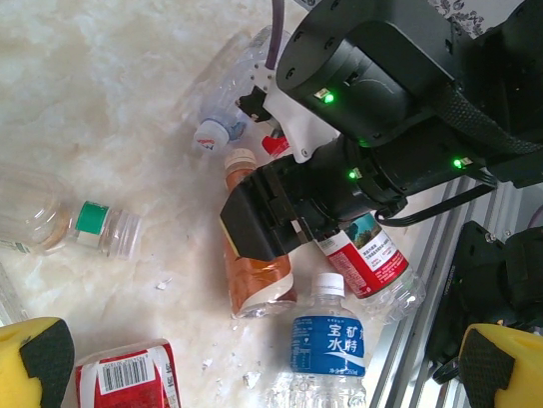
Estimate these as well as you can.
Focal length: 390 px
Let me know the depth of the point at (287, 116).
The point at (287, 116) has a depth from the camera of 276 millimeters.

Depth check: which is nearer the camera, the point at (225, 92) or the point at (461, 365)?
Checking the point at (225, 92) against the point at (461, 365), the one with less depth is the point at (461, 365).

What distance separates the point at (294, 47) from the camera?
The distance between the lens and the point at (294, 47) is 202 millimeters.

